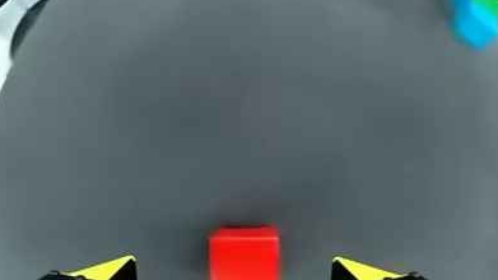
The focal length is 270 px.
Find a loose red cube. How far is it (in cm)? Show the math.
Position in the image: (245, 260)
Endpoints: (209, 262), (279, 262)
Apparent size = 279 - 209 = 70 px
Actual size ≈ 3.1 cm
Distance from the camera = focal length · actual size / apparent size = 270 · 3.1 / 70 = 12.0 cm
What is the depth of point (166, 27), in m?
0.165
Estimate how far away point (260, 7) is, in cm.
15.9
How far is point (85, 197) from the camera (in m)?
0.159
